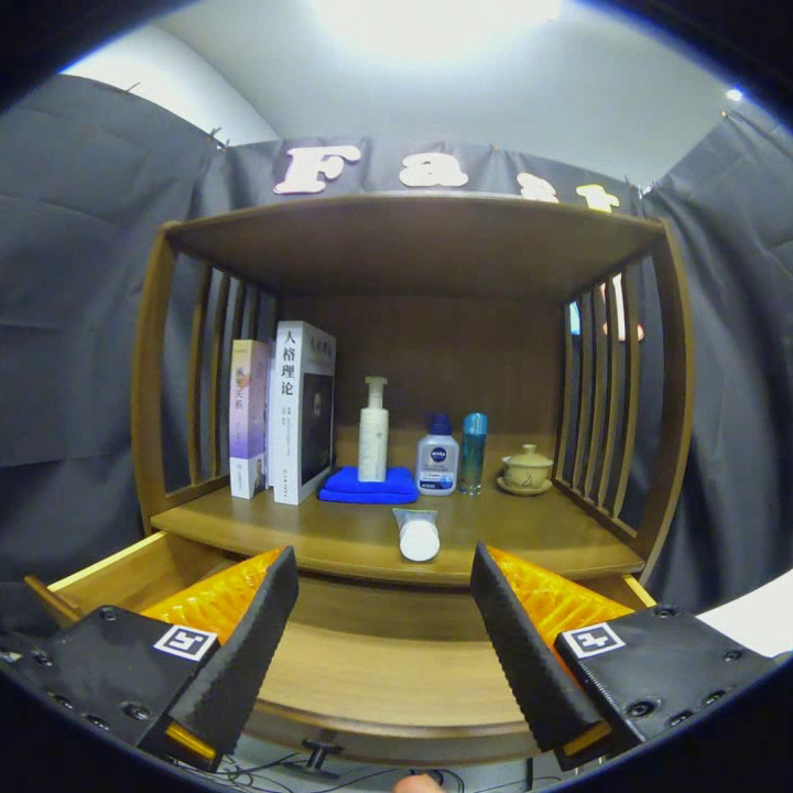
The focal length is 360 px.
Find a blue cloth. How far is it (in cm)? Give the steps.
Position in the image: (349, 491)
Endpoints: (324, 485), (414, 485)
Size in pixels = 414 - 324 = 90 px
Physical size ≈ 12.3 cm
Distance = focal length × physical size / size in pixels = 360 × 12.3 / 90 = 49.2 cm
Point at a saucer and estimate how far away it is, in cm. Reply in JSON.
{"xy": [510, 488], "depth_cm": 51.4}
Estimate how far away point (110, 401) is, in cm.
69.0
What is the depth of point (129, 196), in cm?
66.4
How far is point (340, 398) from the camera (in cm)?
63.2
